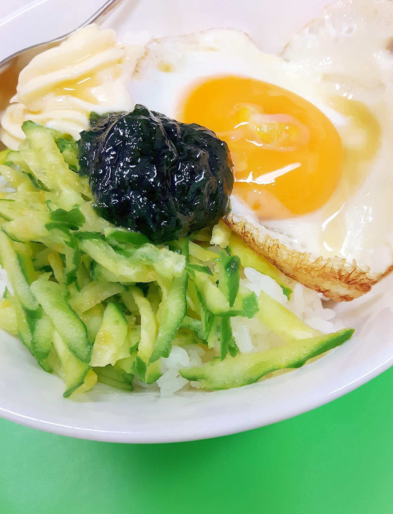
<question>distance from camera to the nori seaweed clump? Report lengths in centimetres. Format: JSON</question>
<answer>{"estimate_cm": 11.8}</answer>
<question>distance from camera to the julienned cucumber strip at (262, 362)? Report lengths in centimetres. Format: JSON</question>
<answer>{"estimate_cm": 11.1}</answer>
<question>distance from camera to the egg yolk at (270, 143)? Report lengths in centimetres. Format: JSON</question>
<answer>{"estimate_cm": 14.4}</answer>
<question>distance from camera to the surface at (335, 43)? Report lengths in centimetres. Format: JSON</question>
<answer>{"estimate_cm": 16.2}</answer>
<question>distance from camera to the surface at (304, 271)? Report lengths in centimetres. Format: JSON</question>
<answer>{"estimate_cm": 12.9}</answer>
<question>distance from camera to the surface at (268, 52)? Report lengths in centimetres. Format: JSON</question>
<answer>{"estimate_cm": 17.7}</answer>
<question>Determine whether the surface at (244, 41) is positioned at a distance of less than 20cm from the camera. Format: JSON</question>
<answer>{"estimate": true}</answer>
